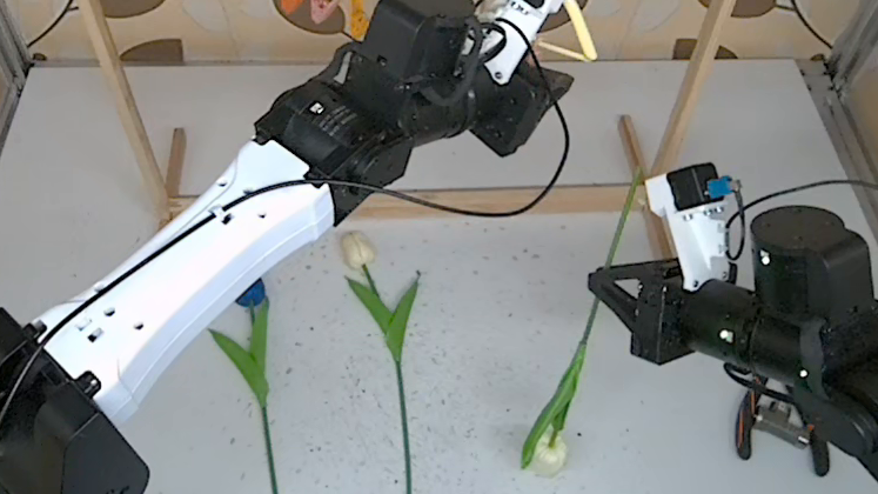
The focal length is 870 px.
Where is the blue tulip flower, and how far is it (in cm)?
(255, 362), 93.3 cm
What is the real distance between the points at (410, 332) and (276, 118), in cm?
48.8
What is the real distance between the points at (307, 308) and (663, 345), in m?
0.460
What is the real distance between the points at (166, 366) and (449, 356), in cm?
51.9
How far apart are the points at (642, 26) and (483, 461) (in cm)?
64.7
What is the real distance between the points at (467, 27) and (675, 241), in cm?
24.1
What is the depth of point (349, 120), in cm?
54.5
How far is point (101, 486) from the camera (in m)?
0.470
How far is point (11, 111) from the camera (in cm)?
123.3
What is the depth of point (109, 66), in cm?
84.3
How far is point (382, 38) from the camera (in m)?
0.556
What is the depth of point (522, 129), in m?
0.648
